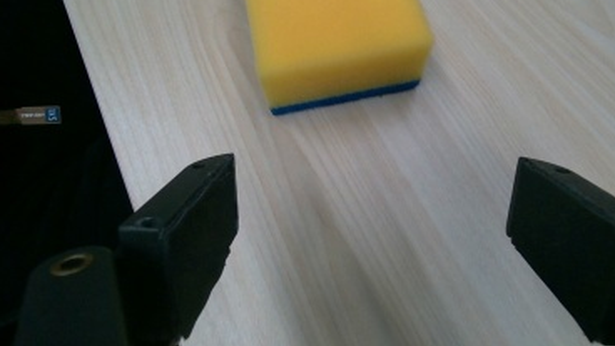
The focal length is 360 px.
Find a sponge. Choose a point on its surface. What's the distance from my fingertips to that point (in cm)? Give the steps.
Where the fingertips would meet: pixel (365, 174), depth ≈ 11.2 cm
Sponge: pixel (330, 17), depth ≈ 14.2 cm
Forward = object depth - fingertip depth = 14.2 - 11.2 = 3.0 cm
Right of the fingertips ≈ -1.1 cm
Down from the fingertips ≈ -5.9 cm
Total distance = √(forward² + right² + down²) = √(3.0² + (-1.1)² + (-5.9)²) = 6.7 cm
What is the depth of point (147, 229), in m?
0.063
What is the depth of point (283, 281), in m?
0.140
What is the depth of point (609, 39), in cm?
17.8
